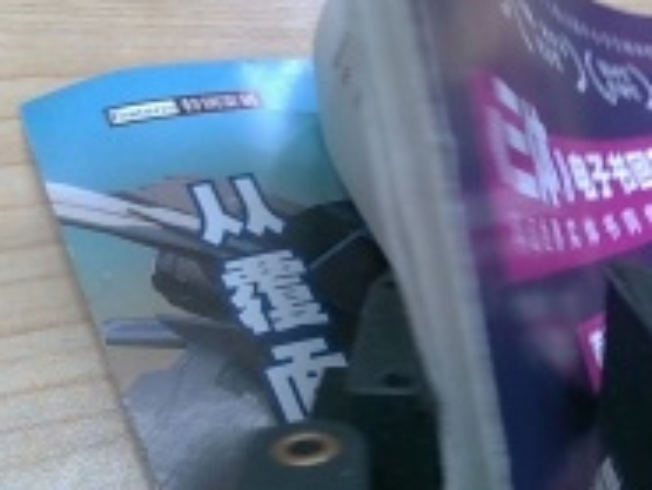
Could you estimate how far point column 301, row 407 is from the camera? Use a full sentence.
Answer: The distance between the camera and point column 301, row 407 comes out to 4.3 inches.
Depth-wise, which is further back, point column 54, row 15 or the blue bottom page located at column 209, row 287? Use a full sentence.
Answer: Of the pair point column 54, row 15 and the blue bottom page located at column 209, row 287, the one farther out is point column 54, row 15.
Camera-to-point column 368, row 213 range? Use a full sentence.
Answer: Along the camera's viewing axis, point column 368, row 213 is 5.1 inches out.
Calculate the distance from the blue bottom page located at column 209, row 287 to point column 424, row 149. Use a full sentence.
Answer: The straight-line distance between the blue bottom page located at column 209, row 287 and point column 424, row 149 is 2.2 inches.
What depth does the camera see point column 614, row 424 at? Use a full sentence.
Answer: Point column 614, row 424 appears at a camera distance of 3.5 inches.
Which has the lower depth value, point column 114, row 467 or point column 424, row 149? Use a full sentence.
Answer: Point column 114, row 467 and point column 424, row 149 differ in depth, and the closer of them is point column 424, row 149.
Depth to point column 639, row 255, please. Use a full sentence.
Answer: The depth at point column 639, row 255 is 5.8 inches.
